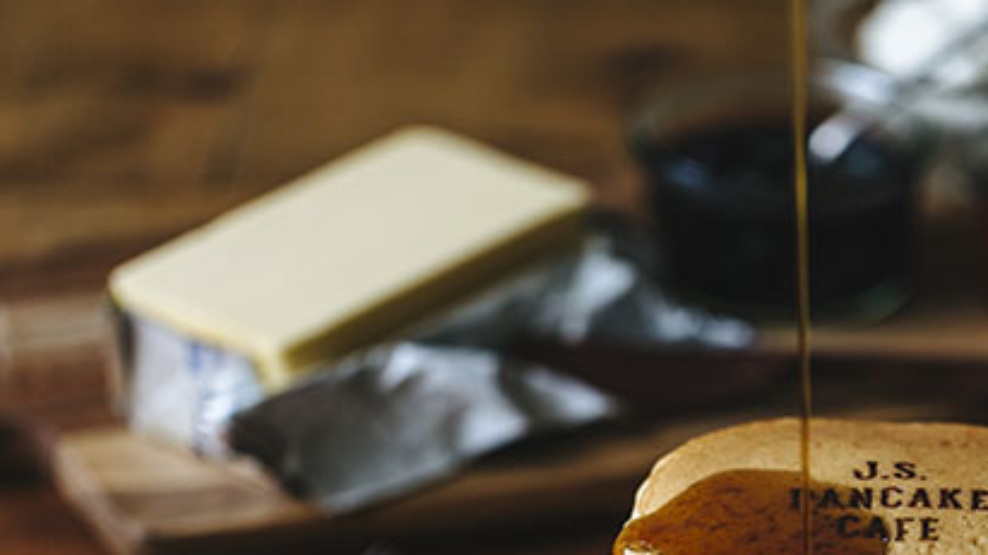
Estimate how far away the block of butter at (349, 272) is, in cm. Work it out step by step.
Endpoints: (109, 296), (592, 197)
Real size ≈ 13.4 cm
Size in pixels = √((592 - 109)² + (296 - 197)²) = 493 px
Focal length ≈ 3860 px
Distance = focal length · real size / size in pixels = 3860 · 13.4 / 493 = 104.9 cm
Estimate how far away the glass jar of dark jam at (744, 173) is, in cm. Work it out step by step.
Endpoints: (633, 159), (919, 159)
Real size ≈ 8.0 cm
Size in pixels = 919 - 633 = 286 px
Distance = focal length · real size / size in pixels = 3860 · 8.0 / 286 = 108.0 cm
